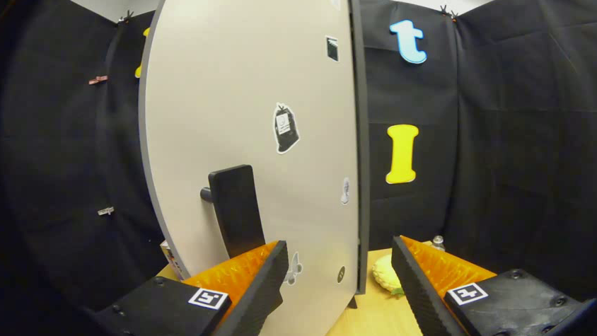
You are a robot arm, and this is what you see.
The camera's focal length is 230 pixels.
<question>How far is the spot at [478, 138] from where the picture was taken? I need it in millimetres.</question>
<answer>776 millimeters</answer>
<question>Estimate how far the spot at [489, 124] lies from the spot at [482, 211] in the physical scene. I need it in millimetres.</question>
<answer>445 millimeters</answer>
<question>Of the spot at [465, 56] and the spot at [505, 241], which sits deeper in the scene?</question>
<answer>the spot at [465, 56]</answer>
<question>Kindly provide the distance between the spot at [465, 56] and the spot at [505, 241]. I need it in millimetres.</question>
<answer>985 millimeters</answer>
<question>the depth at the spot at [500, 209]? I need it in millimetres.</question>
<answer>671 millimeters</answer>
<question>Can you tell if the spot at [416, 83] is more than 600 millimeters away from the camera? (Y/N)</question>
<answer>Y</answer>
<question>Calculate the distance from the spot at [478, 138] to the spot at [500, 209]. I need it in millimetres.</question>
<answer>377 millimeters</answer>
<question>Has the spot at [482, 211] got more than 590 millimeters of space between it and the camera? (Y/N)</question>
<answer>Y</answer>
